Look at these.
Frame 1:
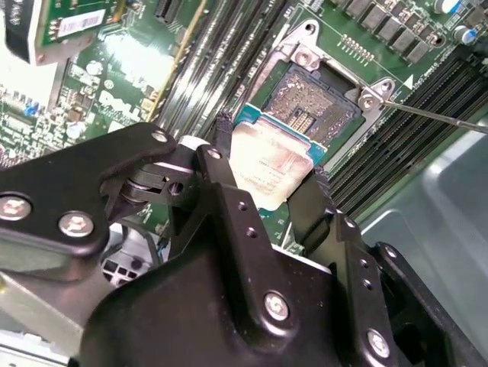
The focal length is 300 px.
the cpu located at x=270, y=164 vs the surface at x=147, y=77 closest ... The cpu located at x=270, y=164
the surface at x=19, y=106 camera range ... 19 centimetres
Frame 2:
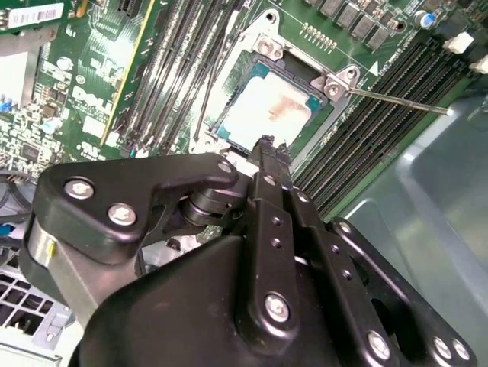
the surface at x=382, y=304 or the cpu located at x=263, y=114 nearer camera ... The surface at x=382, y=304
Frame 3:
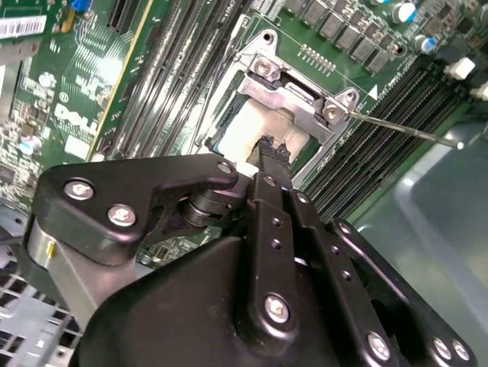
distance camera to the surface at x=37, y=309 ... 23 centimetres
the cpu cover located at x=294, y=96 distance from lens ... 16 centimetres
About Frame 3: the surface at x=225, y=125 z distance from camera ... 18 centimetres
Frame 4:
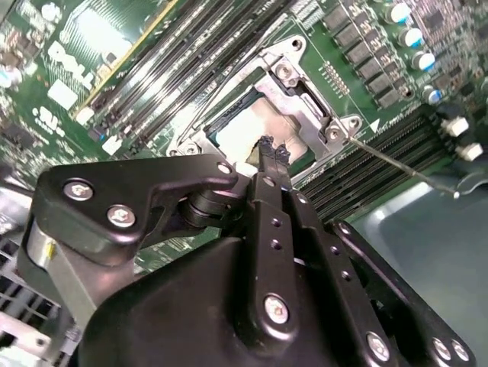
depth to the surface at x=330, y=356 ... 7 centimetres
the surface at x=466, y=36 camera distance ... 15 centimetres
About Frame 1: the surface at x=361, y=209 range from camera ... 22 centimetres
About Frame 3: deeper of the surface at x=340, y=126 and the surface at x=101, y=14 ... The surface at x=340, y=126
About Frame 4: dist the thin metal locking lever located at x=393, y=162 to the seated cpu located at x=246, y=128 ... 9 centimetres
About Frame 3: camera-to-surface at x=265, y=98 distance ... 16 centimetres
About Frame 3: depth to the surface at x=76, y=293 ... 7 centimetres
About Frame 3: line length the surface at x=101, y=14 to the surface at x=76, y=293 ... 14 centimetres
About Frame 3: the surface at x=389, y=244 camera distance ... 18 centimetres
